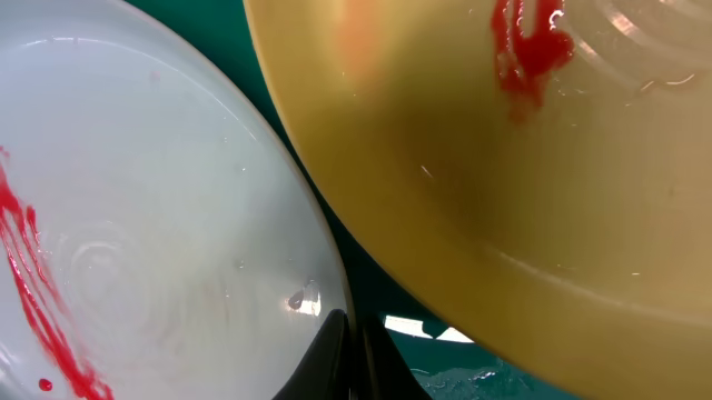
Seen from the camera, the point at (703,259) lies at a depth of 0.083 metres.
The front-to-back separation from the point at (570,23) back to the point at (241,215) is 0.026 metres.
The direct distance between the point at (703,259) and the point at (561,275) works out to 0.030 metres.
